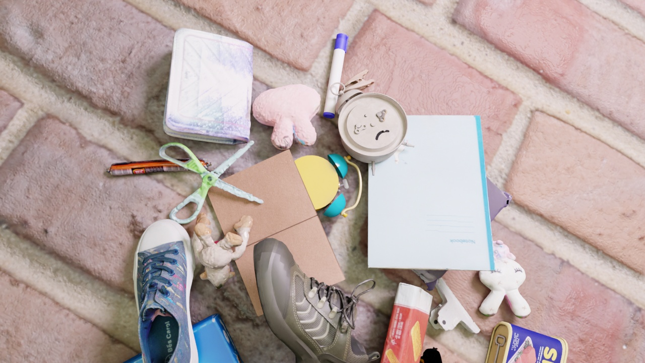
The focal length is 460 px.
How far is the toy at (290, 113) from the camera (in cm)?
71.4
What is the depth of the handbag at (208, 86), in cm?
70.7
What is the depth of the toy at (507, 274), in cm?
72.8
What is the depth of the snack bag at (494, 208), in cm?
72.2
